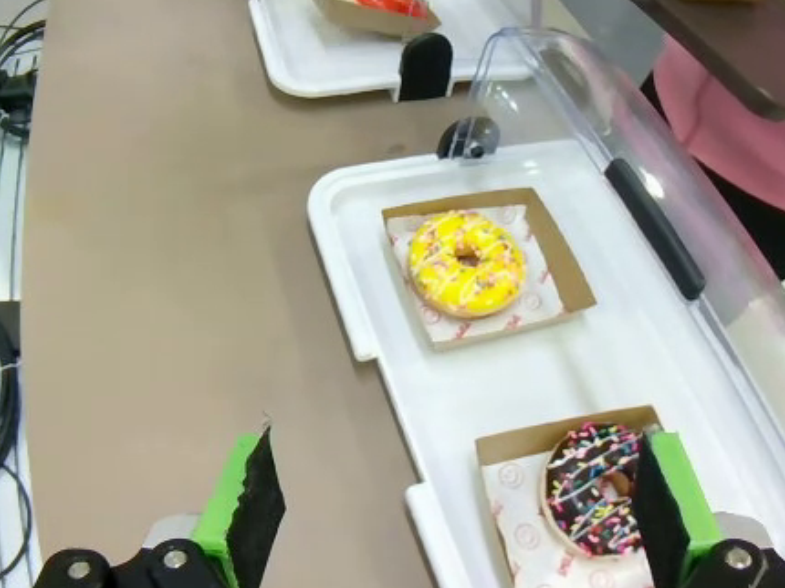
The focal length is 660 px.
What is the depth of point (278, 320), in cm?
49.4
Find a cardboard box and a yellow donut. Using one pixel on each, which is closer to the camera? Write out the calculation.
Cardboard box: at (338, 8), depth ≈ 66.7 cm
Yellow donut: at (468, 269), depth ≈ 51.0 cm
Comparison: 51.0 < 66.7
Answer: yellow donut
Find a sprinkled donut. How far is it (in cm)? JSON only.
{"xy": [590, 477], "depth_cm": 41.5}
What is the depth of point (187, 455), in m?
0.42
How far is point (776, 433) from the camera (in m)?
0.49
